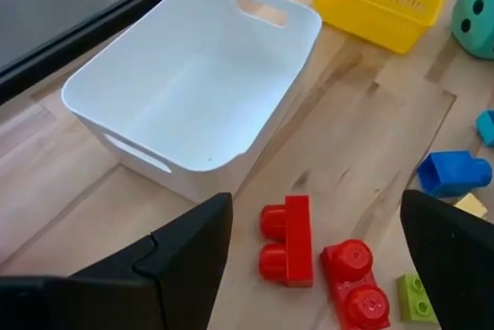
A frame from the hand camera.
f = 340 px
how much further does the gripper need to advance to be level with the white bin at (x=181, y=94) 0.246 m
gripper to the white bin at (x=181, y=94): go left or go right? Left
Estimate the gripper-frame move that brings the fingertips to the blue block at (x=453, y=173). Right: 0.133 m, then down: 0.065 m, then forward: 0.168 m
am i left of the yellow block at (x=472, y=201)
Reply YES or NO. YES
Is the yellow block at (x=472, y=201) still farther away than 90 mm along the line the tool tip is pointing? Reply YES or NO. YES
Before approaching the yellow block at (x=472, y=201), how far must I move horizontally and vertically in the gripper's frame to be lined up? Right: 0.143 m, then down: 0.082 m
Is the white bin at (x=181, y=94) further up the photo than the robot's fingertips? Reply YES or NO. YES
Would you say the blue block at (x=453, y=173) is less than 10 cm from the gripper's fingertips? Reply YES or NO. NO
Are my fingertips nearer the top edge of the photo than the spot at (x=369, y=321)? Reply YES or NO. YES
